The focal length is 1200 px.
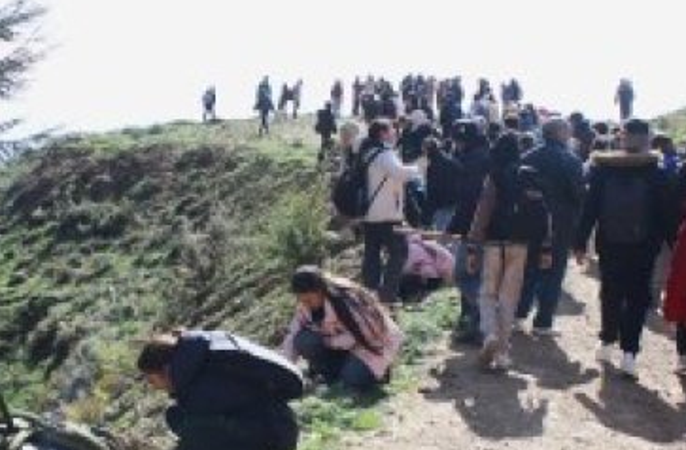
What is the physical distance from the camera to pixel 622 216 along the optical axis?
10034mm

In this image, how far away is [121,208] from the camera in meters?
32.4

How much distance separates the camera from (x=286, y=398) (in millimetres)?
7241

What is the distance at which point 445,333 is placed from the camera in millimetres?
12103

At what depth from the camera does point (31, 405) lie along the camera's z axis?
1942cm

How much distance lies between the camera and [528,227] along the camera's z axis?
34.4ft

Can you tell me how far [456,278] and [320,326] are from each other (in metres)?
3.32

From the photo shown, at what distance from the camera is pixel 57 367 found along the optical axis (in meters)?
22.3

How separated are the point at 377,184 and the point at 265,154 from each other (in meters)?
20.9

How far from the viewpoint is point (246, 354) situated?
7.08m

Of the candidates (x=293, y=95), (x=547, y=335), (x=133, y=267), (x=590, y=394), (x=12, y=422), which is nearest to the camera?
(x=12, y=422)

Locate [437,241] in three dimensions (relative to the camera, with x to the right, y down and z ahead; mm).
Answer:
(1076, 197, 14059)

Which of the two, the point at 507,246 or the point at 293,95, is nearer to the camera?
the point at 507,246

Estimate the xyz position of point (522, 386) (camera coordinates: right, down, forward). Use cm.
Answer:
(155, 141, 1055)

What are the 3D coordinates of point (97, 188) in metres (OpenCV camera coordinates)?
(-7.20, -1.09, 34.79)

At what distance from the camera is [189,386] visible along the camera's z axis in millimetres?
7058

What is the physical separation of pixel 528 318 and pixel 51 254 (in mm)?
20051

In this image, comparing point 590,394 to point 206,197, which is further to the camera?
point 206,197

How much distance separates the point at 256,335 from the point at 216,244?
34.3 ft

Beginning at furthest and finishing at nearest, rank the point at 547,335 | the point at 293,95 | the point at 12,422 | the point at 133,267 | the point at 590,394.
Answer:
the point at 293,95 → the point at 133,267 → the point at 547,335 → the point at 590,394 → the point at 12,422

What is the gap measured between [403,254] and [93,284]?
14.8 metres

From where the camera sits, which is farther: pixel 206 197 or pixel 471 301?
pixel 206 197

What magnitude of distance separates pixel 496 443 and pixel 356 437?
3.47 ft
